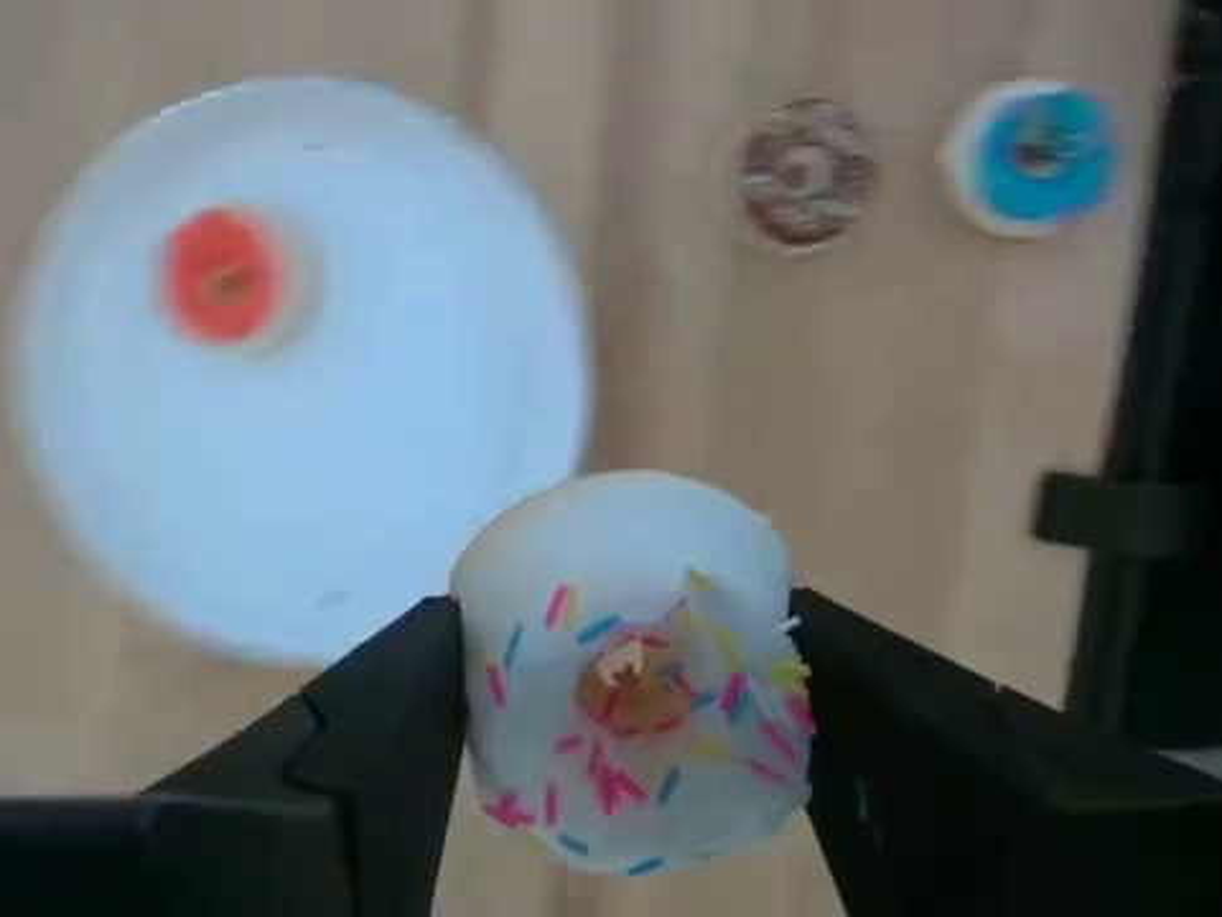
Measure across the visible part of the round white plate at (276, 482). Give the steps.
True span ≈ 20.6 cm
Edge pixels: (79, 549), (501, 161)
Apparent span = √((501 - 79)² + (549 - 161)²) = 573 px
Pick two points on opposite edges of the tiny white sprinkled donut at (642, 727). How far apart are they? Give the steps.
True span ≈ 3.7 cm
Edge pixels: (470, 695), (796, 650)
Apparent span = √((796 - 470)² + (695 - 650)²) = 329 px
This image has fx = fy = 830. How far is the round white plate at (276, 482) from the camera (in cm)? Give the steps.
Distance from the camera = focal length · true span / apparent span = 830 · 20.6 / 573 = 29.8 cm
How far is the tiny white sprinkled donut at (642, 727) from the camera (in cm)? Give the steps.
Distance from the camera = focal length · true span / apparent span = 830 · 3.7 / 329 = 9.3 cm
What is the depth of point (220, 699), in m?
0.323
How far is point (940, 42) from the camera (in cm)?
27.6
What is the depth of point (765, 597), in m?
0.094
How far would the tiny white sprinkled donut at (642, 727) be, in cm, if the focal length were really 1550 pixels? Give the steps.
Distance from the camera = focal length · true span / apparent span = 1550 · 3.7 / 329 = 17.4 cm
